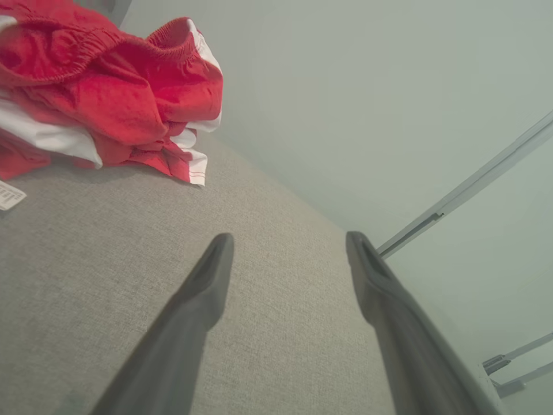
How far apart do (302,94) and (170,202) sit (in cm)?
54.2

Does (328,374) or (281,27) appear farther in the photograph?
(281,27)

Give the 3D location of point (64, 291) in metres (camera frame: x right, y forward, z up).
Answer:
(-0.130, 0.175, -0.052)

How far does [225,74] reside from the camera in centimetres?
70.4

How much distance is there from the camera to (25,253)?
175mm

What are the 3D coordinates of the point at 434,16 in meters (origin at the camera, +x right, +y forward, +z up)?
(0.349, 0.610, 0.424)

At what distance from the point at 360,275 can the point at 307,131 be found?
2.351 feet

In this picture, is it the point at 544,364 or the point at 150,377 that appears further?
the point at 544,364

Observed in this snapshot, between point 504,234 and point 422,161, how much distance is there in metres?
0.427

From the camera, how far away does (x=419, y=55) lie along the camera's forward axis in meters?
0.653

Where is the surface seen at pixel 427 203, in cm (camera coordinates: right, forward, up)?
(46.6, 85.2, 1.2)

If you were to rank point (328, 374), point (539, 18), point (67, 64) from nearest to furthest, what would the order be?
point (67, 64) < point (328, 374) < point (539, 18)

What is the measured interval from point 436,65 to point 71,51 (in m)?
0.734

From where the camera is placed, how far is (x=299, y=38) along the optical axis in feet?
2.148

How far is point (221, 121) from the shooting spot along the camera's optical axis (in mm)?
768

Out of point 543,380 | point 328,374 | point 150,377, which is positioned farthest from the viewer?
point 543,380

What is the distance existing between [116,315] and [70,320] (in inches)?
0.98

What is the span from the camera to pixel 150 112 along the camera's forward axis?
22.9 cm

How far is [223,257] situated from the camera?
9.3 cm

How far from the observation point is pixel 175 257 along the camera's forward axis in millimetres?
239

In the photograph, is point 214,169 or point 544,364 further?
point 544,364

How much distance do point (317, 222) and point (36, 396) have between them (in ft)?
1.349

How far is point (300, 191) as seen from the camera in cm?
85.7
